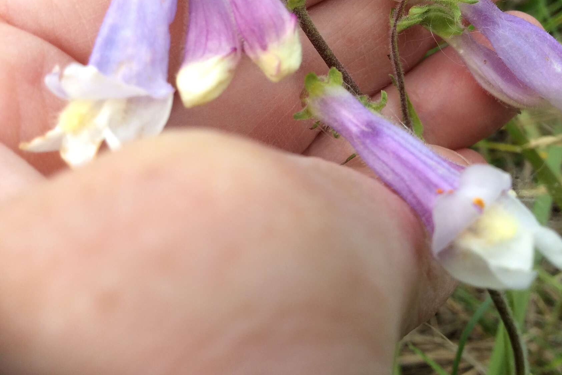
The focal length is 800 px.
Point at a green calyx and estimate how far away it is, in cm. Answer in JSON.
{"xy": [328, 88], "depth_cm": 11.7}
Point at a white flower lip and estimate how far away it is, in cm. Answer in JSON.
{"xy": [98, 114], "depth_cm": 10.2}
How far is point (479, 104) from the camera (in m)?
0.158
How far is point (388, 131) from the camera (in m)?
0.112
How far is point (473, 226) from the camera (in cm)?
10.0
